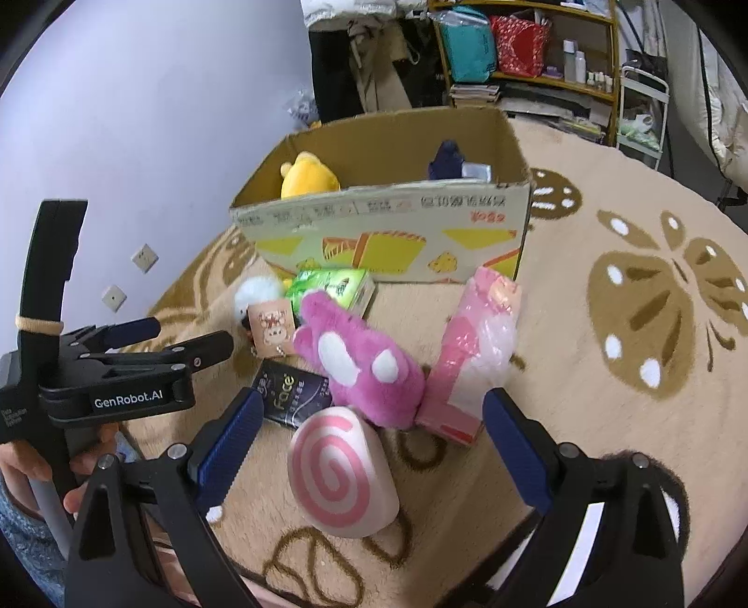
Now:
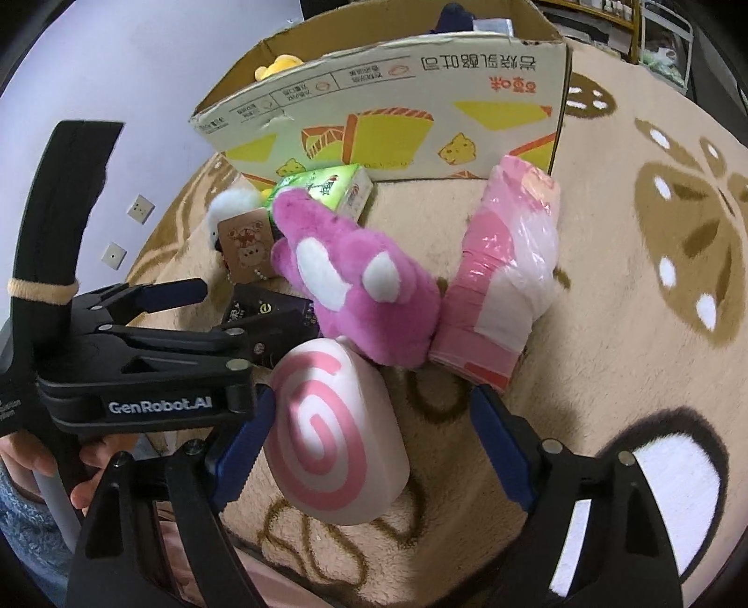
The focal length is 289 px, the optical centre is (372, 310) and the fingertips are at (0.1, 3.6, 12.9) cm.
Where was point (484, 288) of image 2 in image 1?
[456, 373]
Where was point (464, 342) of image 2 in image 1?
[441, 411]
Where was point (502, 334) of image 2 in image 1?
[468, 405]
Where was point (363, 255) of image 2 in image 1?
[372, 350]
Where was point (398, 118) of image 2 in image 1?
[400, 239]
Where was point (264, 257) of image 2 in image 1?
[286, 338]
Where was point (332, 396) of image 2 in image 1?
[345, 446]
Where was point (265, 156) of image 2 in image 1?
[289, 252]
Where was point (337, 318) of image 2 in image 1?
[348, 392]
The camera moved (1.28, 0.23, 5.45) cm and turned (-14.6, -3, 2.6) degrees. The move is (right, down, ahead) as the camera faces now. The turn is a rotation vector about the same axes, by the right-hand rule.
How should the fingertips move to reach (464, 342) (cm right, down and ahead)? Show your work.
In image 1: (441, 411)
Lens distortion: too large to triangulate
Depth by eye ≈ 11.9 cm
Right of the camera = (x - centre x) × depth / focal length = (464 - 372) × 11.9 / 289 = 3.8 cm
Down from the camera = (y - centre y) × depth / focal length = (342 - 310) × 11.9 / 289 = 1.3 cm
Offset = (right, down, depth) - fingertips = (3.8, 1.3, 11.9) - (0.1, 3.6, 12.9) = (3.7, -2.3, -1.0) cm
Would closing now pinch that exact spot? no
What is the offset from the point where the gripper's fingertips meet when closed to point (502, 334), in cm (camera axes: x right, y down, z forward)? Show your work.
In image 1: (468, 405)
Lens distortion: small
Without the rotation = (468, 405) rotated by (14.6, 3, -2.6) degrees = (483, 325)
Shift in x = 483 - 502 = -19 px
Pixels from centre = 483 - 372 = 111 px
Depth = (focal length × move right - pixels from centre × move ahead) / shift = (289 × 1.28 - 111 × 5.45) / (-19) = (369.92 - 604.95) / (-19) = -235.03 / (-19) = 12.4 cm
Right of the camera ≈ 6.0 cm
Down from the camera ≈ 1.1 cm
Offset = (right, down, depth) - fingertips = (6.0, 1.1, 12.4) - (0.1, 3.6, 12.9) = (5.9, -2.5, -0.5) cm
Would closing now pinch that exact spot? no
